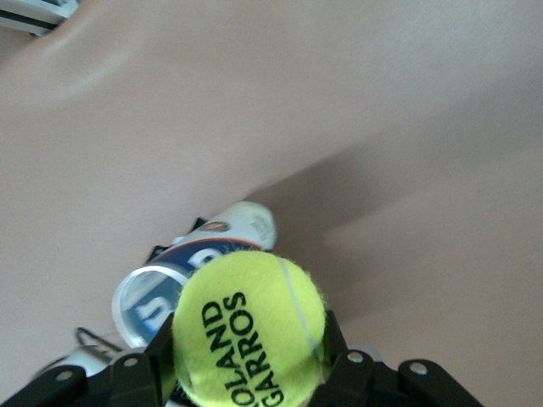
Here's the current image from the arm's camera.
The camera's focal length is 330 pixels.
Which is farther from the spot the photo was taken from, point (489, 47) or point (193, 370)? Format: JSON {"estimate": "point (489, 47)"}
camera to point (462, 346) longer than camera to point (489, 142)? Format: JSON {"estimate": true}
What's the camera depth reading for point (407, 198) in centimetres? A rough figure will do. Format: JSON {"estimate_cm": 37}
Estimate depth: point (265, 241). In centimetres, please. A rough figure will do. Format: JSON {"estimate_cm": 36}
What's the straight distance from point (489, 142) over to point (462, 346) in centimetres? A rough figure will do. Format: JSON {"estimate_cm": 25}
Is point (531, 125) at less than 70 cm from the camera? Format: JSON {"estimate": true}
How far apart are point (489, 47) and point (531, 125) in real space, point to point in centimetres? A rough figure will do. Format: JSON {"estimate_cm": 9}
